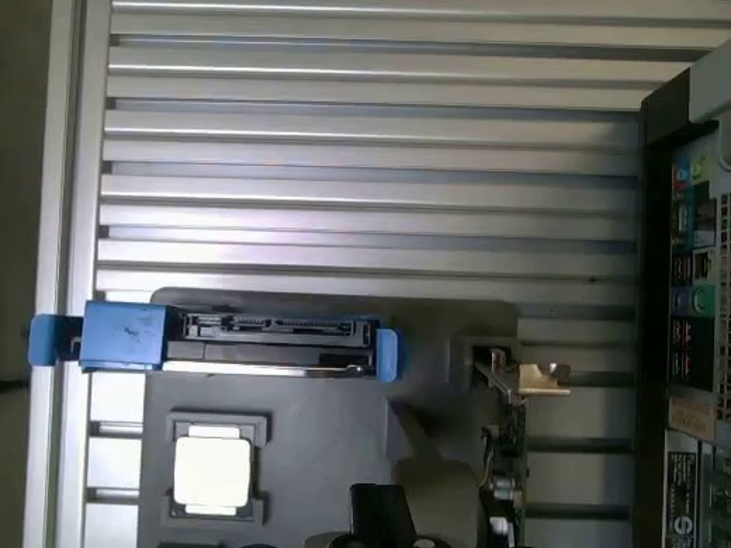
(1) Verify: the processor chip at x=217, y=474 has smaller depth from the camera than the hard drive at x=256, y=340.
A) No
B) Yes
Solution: A) No
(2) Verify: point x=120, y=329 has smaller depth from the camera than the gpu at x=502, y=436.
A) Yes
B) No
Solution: A) Yes
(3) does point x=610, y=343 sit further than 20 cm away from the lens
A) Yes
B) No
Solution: A) Yes
